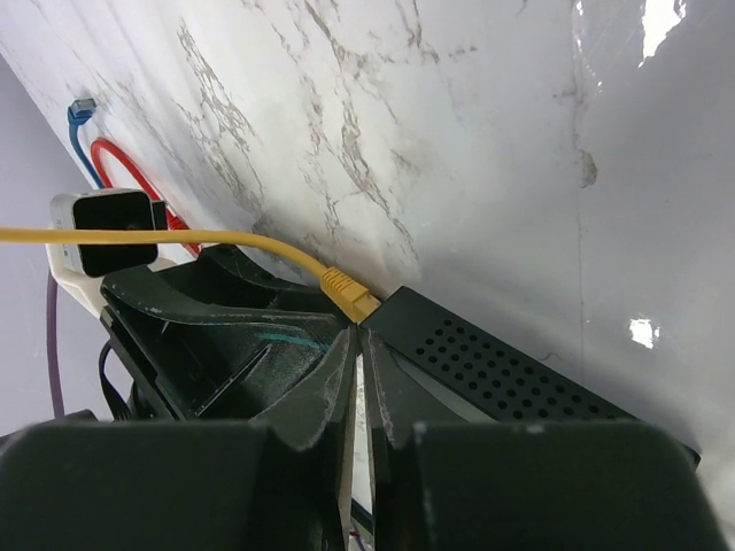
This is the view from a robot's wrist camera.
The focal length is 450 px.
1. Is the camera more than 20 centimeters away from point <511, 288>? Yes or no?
no
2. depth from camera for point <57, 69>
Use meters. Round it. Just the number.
0.34
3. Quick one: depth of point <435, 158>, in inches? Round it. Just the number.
5
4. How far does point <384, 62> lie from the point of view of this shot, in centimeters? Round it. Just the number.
11
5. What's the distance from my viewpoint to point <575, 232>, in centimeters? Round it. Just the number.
10
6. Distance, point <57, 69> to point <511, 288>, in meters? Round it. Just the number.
0.38
